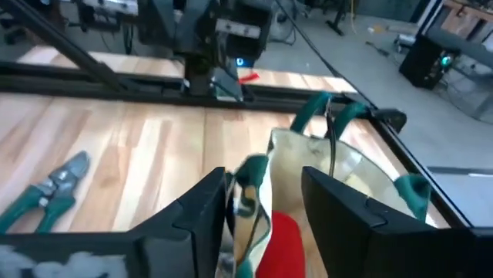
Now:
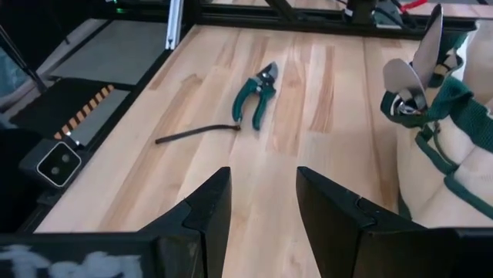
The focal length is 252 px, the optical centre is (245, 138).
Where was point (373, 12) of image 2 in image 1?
[212, 84]
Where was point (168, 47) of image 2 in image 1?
out of view
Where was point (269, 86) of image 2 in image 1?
[67, 193]
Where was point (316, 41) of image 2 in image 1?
[152, 114]
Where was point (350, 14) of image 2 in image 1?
[188, 85]
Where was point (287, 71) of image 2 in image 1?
[104, 162]
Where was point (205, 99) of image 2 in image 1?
out of view
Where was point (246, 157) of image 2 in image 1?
out of view
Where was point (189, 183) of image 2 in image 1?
out of view
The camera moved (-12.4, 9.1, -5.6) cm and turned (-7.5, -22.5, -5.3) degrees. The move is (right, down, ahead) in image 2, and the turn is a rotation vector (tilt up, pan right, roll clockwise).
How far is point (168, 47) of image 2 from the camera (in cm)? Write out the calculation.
In image 1: out of view, so can't triangulate
Depth by eye: about 51.5 cm
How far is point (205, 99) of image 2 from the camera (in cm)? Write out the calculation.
In image 1: out of view, so can't triangulate
Depth by eye: about 40.8 cm
